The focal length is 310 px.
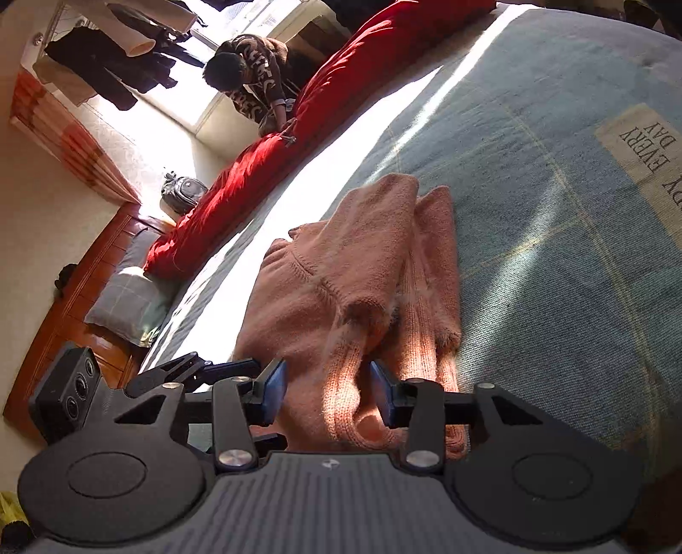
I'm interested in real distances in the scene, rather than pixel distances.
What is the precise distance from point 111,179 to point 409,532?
2139 millimetres

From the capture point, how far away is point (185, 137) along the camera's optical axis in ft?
7.845

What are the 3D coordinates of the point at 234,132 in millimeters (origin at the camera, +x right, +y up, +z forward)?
(-816, 1339, 2349)

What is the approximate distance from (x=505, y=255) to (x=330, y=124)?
2.349 feet

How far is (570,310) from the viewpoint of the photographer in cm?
13.4

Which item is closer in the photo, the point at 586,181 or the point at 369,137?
the point at 586,181

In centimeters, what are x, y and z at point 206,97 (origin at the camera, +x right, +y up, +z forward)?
(-104.8, 162.0, 214.3)

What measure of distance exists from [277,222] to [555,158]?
445mm

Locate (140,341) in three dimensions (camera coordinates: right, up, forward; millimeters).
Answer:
(-835, -216, 1201)

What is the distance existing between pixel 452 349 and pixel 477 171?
0.166 metres

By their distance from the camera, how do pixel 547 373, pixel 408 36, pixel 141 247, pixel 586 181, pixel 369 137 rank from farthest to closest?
pixel 141 247, pixel 408 36, pixel 369 137, pixel 586 181, pixel 547 373

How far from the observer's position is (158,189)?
1.957 metres

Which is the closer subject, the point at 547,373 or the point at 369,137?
the point at 547,373

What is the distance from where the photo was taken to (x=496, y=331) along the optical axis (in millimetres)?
164

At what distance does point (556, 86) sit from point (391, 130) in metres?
0.251

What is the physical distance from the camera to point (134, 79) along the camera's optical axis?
147.2cm

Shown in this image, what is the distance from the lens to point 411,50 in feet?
1.968

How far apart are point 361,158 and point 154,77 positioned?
6.691 feet

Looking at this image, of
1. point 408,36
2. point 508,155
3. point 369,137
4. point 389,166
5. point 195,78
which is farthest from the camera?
point 195,78

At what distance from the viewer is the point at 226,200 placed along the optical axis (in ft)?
3.246

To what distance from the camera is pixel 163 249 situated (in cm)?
123.4

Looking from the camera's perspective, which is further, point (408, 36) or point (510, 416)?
point (408, 36)

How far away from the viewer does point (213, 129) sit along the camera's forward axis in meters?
2.340
